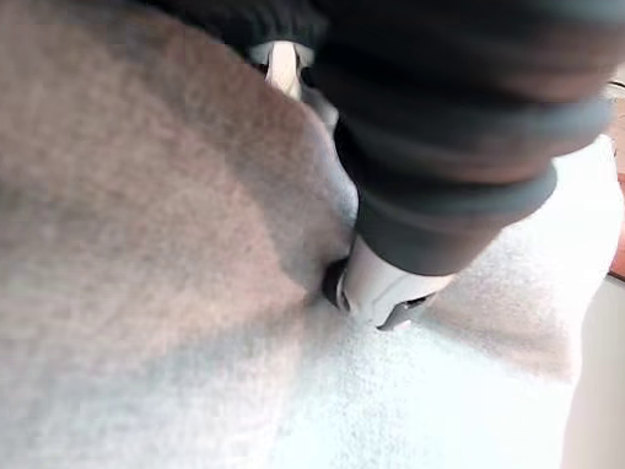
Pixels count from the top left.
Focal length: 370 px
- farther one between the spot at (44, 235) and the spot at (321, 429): spot at (321, 429)
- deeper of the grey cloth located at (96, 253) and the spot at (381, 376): spot at (381, 376)
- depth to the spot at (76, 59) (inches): 3.0
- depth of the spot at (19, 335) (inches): 2.6
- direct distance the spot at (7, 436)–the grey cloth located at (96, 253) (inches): 1.4
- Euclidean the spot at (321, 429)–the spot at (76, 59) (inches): 4.0
